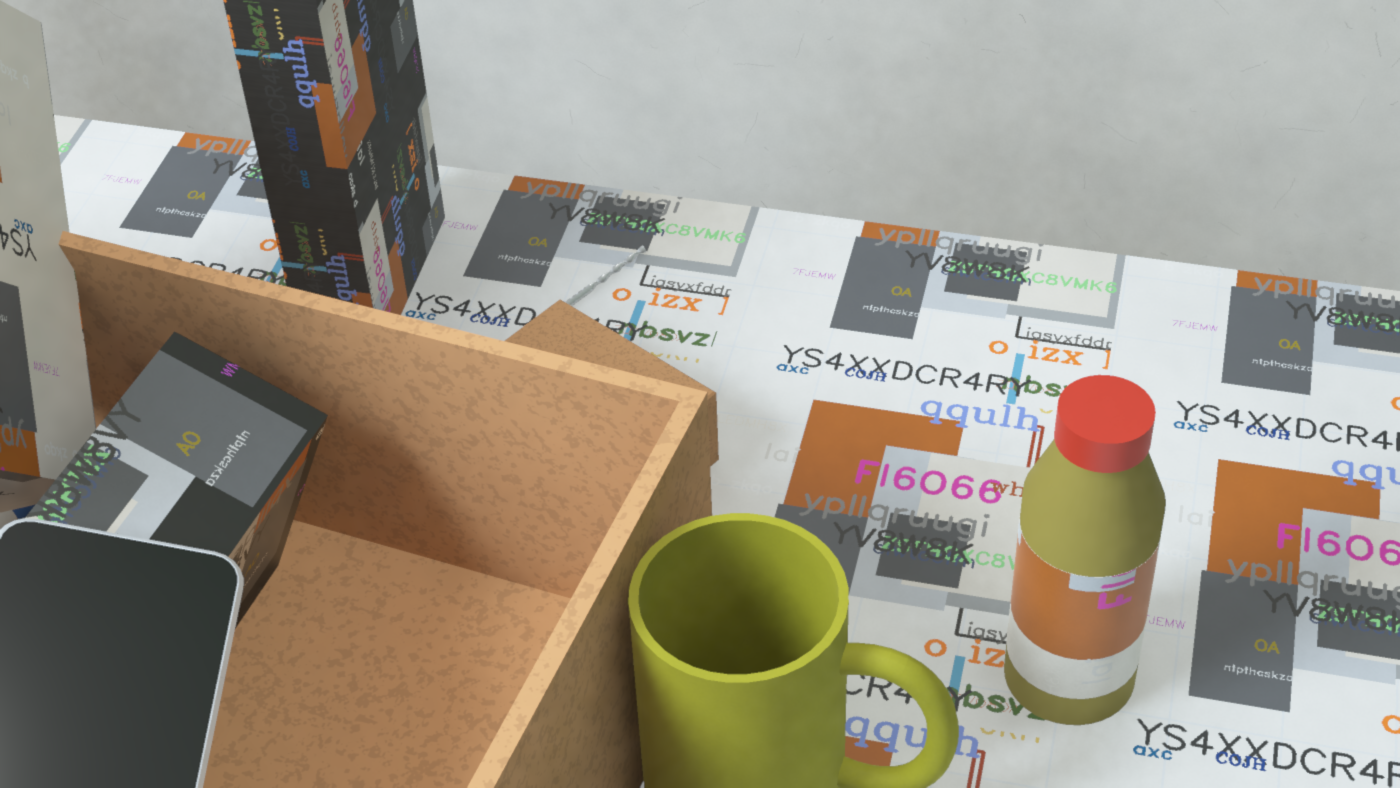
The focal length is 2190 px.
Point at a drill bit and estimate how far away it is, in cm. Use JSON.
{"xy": [604, 277], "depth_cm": 92.0}
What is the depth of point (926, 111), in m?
1.225
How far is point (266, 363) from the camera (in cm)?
76.7
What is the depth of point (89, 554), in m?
0.664
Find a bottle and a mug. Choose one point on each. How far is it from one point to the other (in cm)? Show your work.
Bottle: at (1086, 556), depth ≈ 69.1 cm
Mug: at (758, 623), depth ≈ 71.9 cm
Gap across the image ≈ 10.5 cm
Depth gap = 71.9 - 69.1 = 2.8 cm
Distance = √(gap across the image² + depth gap²) = √(10.5² + 2.8²) = 10.9 cm
